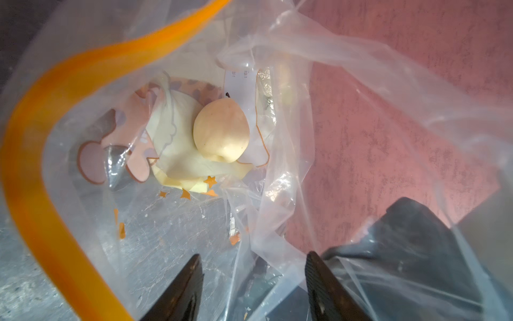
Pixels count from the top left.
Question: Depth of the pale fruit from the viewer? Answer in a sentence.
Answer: Measured from the camera, the pale fruit is 0.221 m away.

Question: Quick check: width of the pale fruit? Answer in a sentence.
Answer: The real-world width of the pale fruit is close to 0.073 m.

